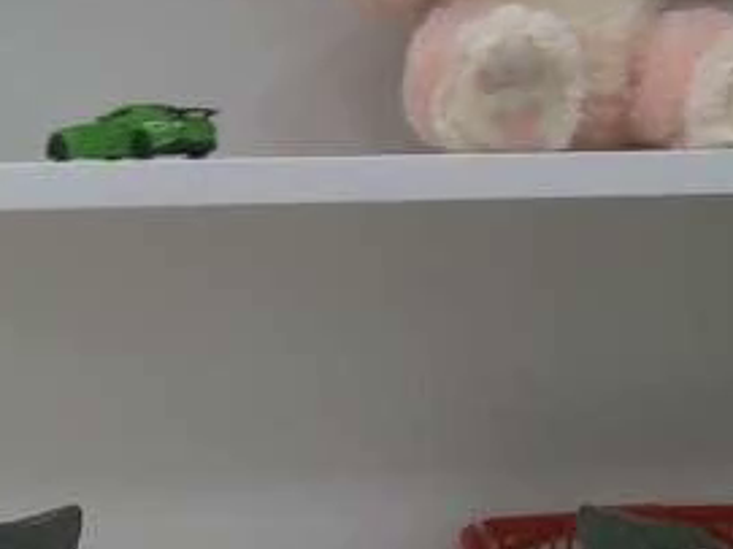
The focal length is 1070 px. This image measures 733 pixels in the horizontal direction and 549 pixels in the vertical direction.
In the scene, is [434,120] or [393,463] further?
[393,463]

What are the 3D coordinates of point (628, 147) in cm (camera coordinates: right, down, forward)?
(13.0, -6.4, 54.8)

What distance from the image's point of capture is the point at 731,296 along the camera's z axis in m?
0.72

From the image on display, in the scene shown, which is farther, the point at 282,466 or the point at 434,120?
the point at 282,466

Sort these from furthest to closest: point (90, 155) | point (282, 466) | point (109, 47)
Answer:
point (282, 466) > point (109, 47) > point (90, 155)

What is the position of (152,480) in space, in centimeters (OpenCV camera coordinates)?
(-13.5, 13.0, 66.3)

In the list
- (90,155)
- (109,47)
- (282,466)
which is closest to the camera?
(90,155)

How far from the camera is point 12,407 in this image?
64.4 cm

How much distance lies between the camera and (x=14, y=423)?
645 mm

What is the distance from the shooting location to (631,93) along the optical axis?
532 millimetres

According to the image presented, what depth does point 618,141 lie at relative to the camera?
544 millimetres

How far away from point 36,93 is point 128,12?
0.242ft

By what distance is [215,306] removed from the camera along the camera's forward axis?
66.0 centimetres

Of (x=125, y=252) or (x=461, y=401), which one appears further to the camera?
(x=461, y=401)

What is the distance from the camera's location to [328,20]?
0.65 m

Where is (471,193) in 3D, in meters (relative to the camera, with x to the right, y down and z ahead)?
(0.041, -0.032, 0.434)

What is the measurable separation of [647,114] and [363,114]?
0.20 m

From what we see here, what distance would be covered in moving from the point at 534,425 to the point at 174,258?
256 mm

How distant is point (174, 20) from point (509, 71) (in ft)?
0.87

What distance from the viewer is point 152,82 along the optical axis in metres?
0.64

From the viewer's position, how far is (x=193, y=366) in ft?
2.17

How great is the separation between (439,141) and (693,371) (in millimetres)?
332

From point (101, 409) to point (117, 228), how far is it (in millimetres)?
113
